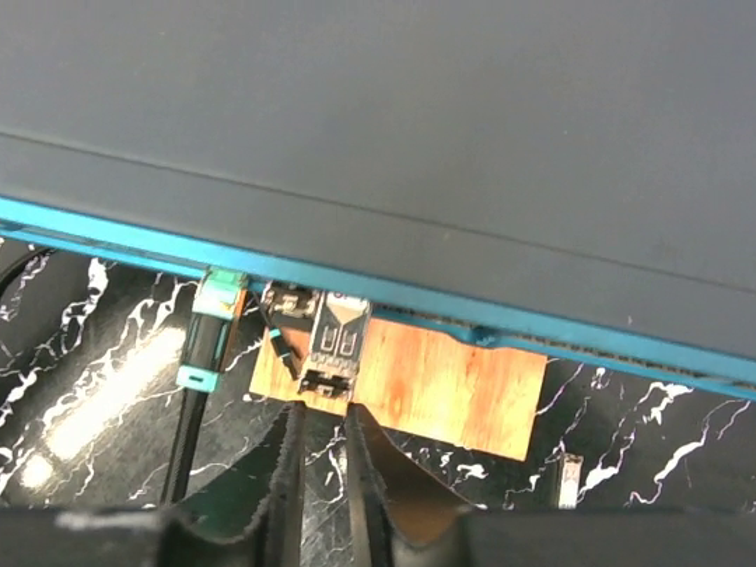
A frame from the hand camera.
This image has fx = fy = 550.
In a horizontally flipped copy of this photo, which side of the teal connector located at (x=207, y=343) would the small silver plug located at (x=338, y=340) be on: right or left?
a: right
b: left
b
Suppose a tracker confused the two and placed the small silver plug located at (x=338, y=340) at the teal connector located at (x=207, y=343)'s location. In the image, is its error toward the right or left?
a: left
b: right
a
